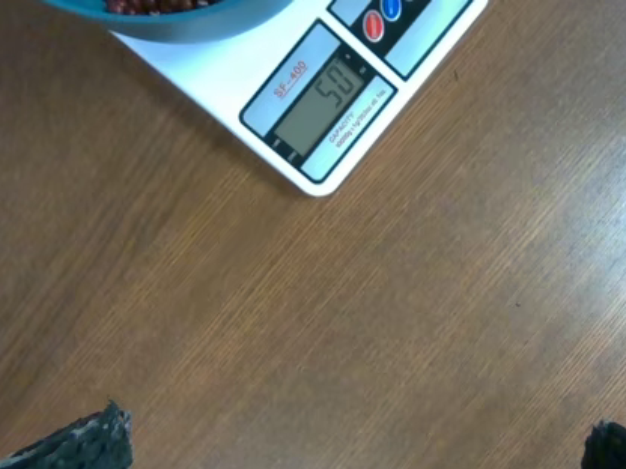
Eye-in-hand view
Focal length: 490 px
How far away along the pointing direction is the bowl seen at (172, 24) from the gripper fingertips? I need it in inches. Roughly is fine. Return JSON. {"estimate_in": 5}
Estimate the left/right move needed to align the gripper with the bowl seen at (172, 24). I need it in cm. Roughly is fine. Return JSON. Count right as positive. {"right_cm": -7}
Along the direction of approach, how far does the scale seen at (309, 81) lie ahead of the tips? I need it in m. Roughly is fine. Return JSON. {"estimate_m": 0.20}
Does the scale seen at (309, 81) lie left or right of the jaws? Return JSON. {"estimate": "left"}
